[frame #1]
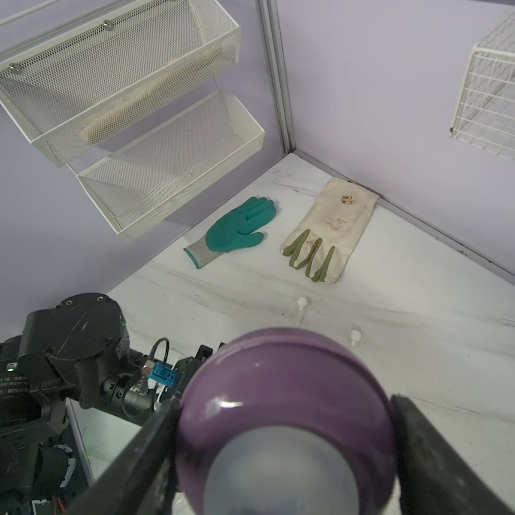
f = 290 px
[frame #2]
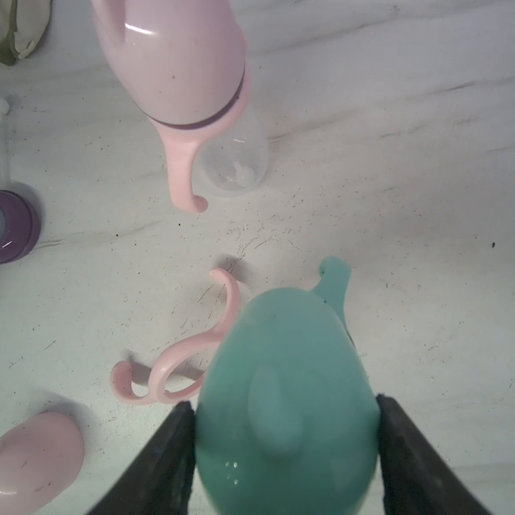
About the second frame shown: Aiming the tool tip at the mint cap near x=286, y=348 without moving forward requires 0 cm right and 2 cm up.
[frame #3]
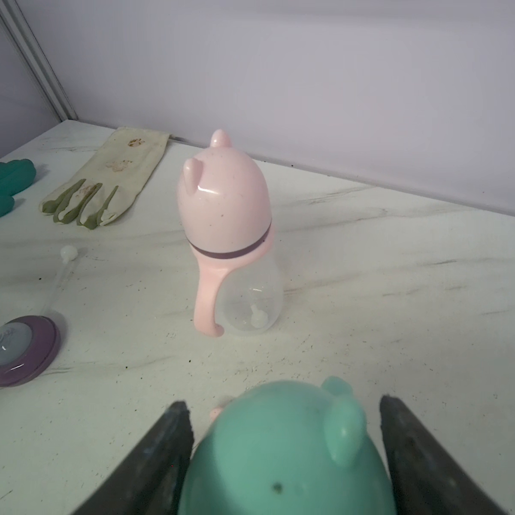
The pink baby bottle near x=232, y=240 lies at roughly 20 cm from the camera.
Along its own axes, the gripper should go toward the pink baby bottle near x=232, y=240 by 4 cm left and 0 cm up.
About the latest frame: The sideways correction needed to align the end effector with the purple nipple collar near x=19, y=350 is 26 cm left.
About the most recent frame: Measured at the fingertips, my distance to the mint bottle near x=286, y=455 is 3 cm.
